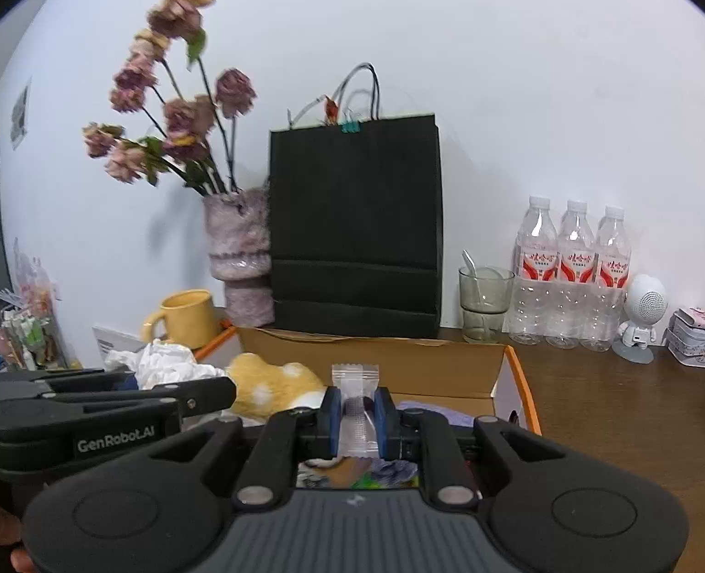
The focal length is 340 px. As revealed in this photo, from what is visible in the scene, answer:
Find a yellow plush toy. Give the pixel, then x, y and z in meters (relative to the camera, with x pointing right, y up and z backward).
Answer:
[274,388], at (-0.071, -0.091, -0.292)

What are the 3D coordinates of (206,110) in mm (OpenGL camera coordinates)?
(-207, 254, -406)

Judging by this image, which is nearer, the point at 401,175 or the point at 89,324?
the point at 401,175

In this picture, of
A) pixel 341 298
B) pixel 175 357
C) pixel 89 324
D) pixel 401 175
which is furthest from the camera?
pixel 89 324

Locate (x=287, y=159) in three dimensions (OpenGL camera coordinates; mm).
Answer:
(-95, 187, -470)

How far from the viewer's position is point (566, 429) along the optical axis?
0.287 metres

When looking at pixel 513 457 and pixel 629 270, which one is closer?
pixel 513 457

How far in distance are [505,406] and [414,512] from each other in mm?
292

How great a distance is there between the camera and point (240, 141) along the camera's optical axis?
0.599 m

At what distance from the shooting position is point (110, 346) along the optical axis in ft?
3.304

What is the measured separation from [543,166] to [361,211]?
0.290 metres

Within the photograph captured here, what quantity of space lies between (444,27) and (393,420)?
57.8 cm

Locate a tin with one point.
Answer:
[695, 337]

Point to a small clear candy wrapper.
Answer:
[356, 397]

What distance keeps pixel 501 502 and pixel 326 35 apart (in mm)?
655

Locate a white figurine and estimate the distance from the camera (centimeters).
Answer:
[640,319], 38.3 centimeters

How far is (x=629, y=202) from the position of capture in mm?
396

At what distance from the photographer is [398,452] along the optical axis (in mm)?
86

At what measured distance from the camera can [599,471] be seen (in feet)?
0.162

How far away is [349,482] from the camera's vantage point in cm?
24.4

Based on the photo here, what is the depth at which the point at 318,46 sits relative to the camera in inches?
19.42
